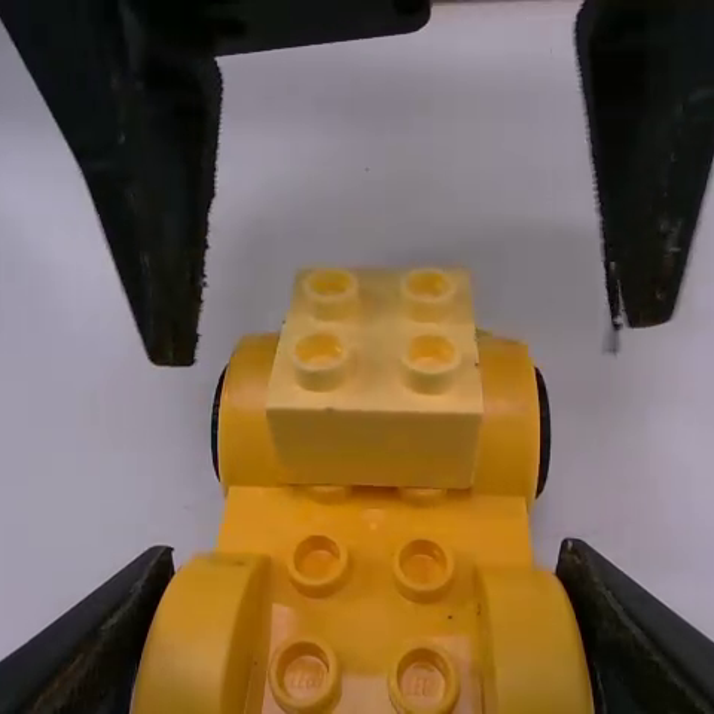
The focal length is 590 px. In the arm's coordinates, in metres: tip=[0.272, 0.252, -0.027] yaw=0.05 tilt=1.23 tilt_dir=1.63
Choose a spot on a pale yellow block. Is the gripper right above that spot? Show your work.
Pale yellow block: pixel (378, 423)
Spot straight below the gripper: (367, 577)
Gap right in the image ≈ 0.003 m
Gap up in the image ≈ 0.013 m
Image right, in the arm's axes = (cos(yaw), sin(yaw)) = (cos(0.05), sin(0.05)) = (0.999, 0.050)
Image up, in the arm's axes = (-sin(yaw), cos(yaw)) = (-0.050, 0.999)
Move = gap right × image right + gap up × image up = 0.003 × (0.999, 0.050) + 0.013 × (-0.050, 0.999) = (0.002, 0.013) m
New position = tip + move = (0.272, 0.252) + (0.002, 0.013) = (0.274, 0.265) m
Length of the move = √(0.002² + 0.013²) = 0.013 m
Lined up (within 0.02 m)? 0.013 < 0.02, so yes
